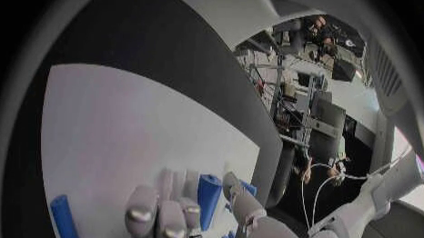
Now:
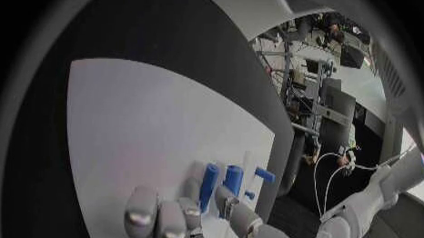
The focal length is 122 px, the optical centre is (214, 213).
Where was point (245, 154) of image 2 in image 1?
[225, 166]
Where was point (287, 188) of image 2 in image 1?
[276, 199]
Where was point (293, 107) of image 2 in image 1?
[283, 120]
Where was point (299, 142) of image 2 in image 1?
[289, 154]
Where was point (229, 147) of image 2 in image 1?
[205, 160]
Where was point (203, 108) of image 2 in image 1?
[172, 119]
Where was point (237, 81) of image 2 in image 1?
[214, 89]
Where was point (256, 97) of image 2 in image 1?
[238, 107]
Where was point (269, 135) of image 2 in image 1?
[254, 147]
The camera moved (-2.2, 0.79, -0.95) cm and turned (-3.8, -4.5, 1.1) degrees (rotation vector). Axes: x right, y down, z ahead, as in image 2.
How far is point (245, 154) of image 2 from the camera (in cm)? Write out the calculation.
Match in image 1: (225, 166)
Lens distortion: too large to triangulate
Estimated depth ≈ 20.1 cm
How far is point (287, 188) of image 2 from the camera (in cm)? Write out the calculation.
Match in image 1: (276, 199)
Lens distortion: too large to triangulate
Estimated depth ≈ 134.8 cm
